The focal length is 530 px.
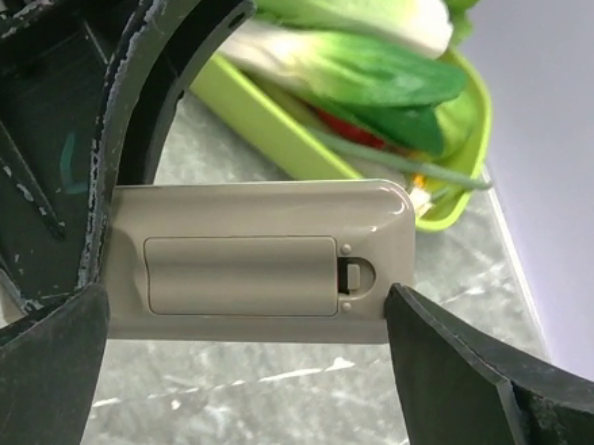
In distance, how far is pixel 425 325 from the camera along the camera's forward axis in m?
0.11

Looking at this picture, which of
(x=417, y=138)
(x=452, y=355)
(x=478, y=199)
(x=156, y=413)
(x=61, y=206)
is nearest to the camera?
(x=452, y=355)

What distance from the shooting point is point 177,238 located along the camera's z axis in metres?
0.15

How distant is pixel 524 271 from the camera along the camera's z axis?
69.0 cm

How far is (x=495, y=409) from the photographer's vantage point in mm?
78

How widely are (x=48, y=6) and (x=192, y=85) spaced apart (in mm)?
395

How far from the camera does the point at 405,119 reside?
449 millimetres

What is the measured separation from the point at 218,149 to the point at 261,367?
0.687 feet

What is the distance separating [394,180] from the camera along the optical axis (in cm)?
49.9

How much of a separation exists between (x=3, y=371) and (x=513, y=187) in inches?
27.97

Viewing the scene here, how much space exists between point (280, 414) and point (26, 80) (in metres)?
0.37

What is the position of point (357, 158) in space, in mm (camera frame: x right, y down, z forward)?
(55, -58, 490)

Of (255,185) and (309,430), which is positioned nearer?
(255,185)

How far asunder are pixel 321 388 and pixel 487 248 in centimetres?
31.4

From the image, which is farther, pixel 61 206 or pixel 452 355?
pixel 61 206

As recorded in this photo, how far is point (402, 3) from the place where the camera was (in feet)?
1.65

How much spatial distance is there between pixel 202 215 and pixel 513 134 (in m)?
0.65

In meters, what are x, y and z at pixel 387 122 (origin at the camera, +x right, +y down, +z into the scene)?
(0.076, -0.084, 0.456)

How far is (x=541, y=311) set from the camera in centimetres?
67.0

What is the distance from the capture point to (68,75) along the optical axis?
0.14 m

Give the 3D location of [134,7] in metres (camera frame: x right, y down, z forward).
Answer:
(-0.040, -0.053, 0.130)

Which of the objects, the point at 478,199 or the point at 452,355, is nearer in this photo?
the point at 452,355

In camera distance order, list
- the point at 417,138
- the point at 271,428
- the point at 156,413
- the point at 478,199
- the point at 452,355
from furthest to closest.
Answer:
the point at 478,199 → the point at 417,138 → the point at 271,428 → the point at 156,413 → the point at 452,355
